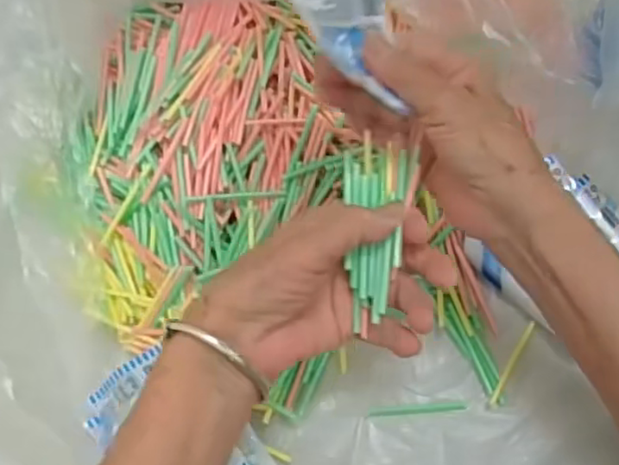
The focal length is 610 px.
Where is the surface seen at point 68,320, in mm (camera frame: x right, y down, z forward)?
(-156, 63, 452)

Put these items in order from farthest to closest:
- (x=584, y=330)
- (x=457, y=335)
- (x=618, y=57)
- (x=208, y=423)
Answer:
(x=457, y=335) > (x=618, y=57) > (x=208, y=423) > (x=584, y=330)

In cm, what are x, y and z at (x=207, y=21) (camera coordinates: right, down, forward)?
(-6.7, -15.0, 49.1)

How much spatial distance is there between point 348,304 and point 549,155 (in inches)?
7.04

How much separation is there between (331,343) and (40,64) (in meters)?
0.274

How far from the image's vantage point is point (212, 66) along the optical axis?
0.464 metres

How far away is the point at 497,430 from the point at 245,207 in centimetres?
23.1

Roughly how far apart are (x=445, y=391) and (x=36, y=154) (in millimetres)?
310

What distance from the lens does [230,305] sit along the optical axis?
297mm

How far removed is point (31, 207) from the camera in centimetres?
45.4

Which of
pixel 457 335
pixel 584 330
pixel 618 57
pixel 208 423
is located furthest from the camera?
pixel 457 335

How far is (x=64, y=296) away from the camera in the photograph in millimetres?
453

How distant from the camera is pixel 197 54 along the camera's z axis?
47.3cm

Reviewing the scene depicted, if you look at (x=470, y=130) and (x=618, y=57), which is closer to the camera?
(x=470, y=130)

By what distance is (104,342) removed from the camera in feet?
1.488

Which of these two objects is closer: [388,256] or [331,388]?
[388,256]

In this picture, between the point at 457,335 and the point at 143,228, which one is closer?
the point at 457,335

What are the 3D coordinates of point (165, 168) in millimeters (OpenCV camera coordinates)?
(-93, -41, 459)

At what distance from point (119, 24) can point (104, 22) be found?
0.019 meters

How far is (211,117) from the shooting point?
0.457 m

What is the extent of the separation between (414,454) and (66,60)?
1.138 ft

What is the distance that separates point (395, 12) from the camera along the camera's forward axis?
14.98 inches

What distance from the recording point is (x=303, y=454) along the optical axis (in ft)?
1.308
